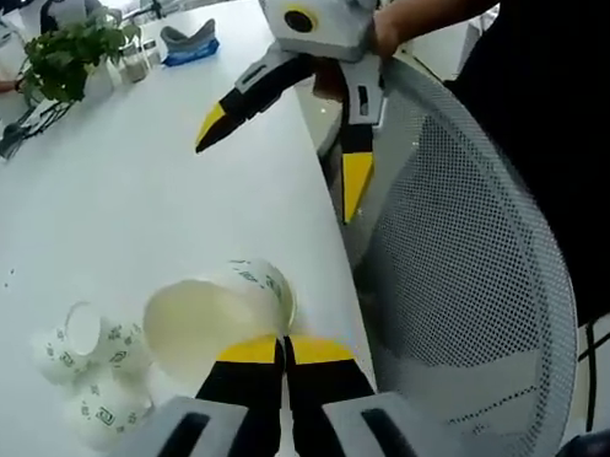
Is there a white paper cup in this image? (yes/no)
yes

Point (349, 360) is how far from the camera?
8.9 centimeters

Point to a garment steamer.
I don't see a garment steamer.

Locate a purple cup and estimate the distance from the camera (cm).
I don't see the purple cup anywhere in the frame.

